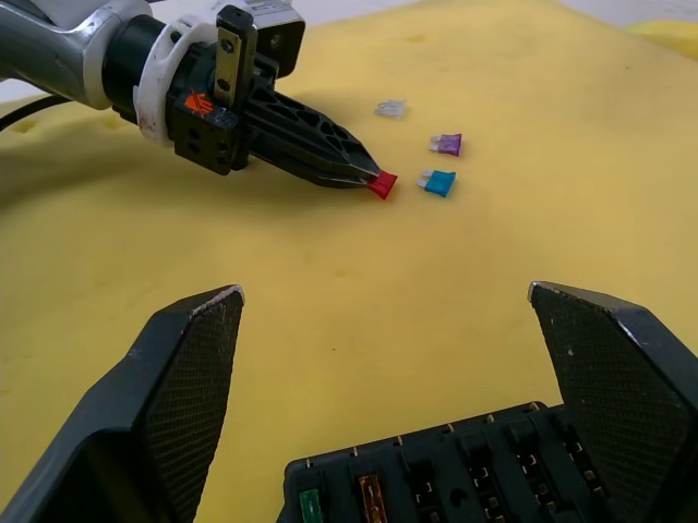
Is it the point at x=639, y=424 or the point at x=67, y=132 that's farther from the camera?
The point at x=67, y=132, I'd say.
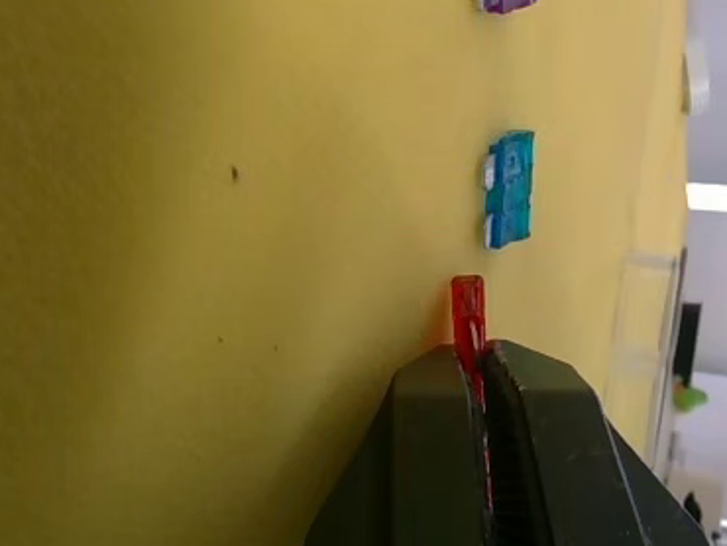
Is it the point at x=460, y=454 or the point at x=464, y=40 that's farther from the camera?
The point at x=464, y=40, I'd say.
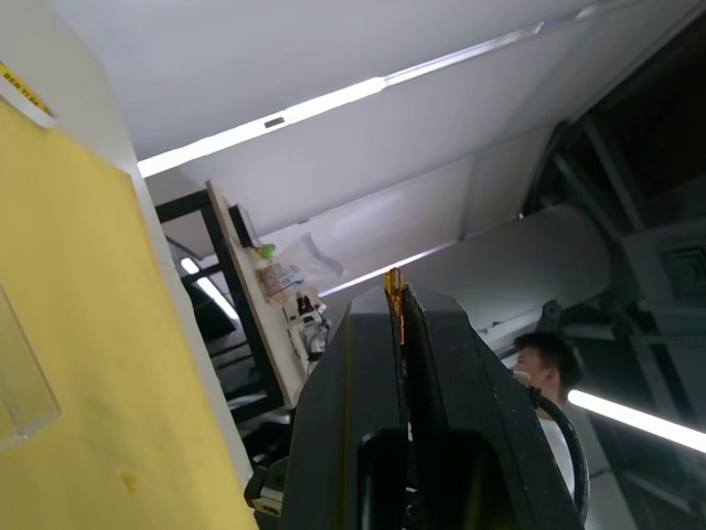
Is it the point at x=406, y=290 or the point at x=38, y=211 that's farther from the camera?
The point at x=38, y=211, I'd say.
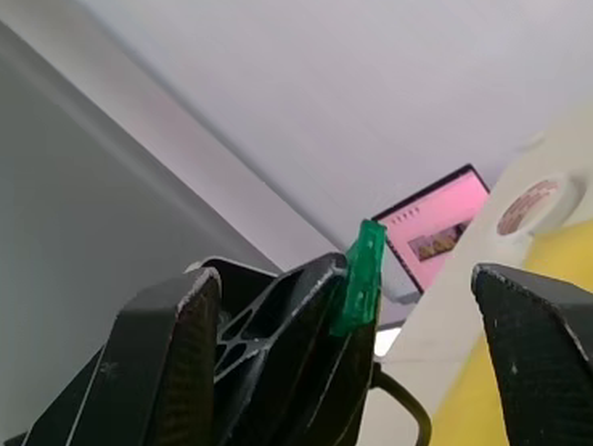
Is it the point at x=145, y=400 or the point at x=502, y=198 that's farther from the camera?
The point at x=502, y=198, I'd say.
